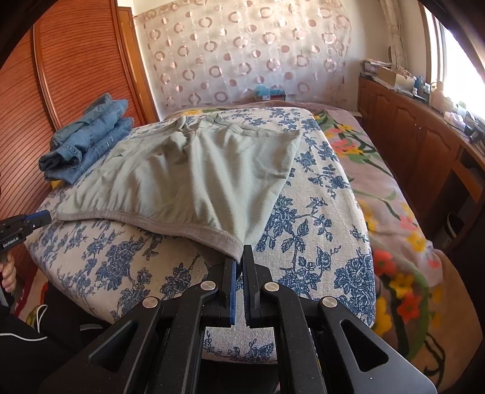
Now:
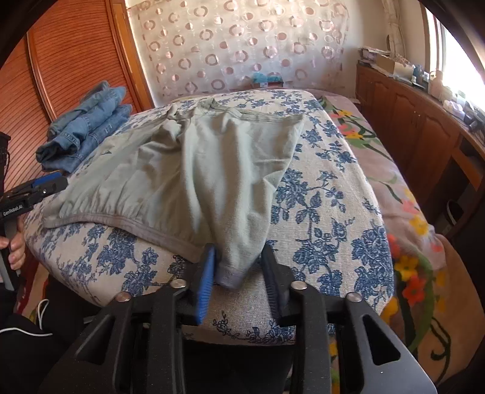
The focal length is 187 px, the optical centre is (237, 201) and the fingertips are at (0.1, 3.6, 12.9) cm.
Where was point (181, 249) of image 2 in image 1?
[174, 272]
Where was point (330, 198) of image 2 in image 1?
[317, 226]
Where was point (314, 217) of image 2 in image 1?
[300, 246]
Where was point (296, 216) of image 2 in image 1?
[283, 244]
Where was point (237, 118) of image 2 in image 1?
[239, 134]
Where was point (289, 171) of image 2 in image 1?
[280, 198]
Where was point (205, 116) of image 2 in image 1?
[209, 129]
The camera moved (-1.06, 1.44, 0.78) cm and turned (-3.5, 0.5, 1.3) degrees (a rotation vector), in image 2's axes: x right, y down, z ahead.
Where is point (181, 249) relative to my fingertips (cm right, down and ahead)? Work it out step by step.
Match in image 1: (174, 272)
Lens distortion: too large to triangulate
Estimated depth: about 14.4 cm
Right of the camera: about -4.5 cm
Down from the camera: about 4.0 cm
Offset = (right, down, depth) - fingertips = (-4.5, 4.0, 14.4) - (0.1, 3.6, 12.9) = (-4.6, 0.4, 1.5) cm
Between the fingers? maybe
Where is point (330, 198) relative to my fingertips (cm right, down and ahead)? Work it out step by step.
Match in image 1: (317, 226)
Lens distortion: too large to triangulate
Estimated depth: about 15.5 cm
Right of the camera: about 8.4 cm
Down from the camera: about -0.2 cm
Offset = (right, down, depth) - fingertips = (8.4, -0.2, 15.5) - (0.1, 3.6, 12.9) = (8.3, -3.8, 2.6) cm
Between the fingers? no
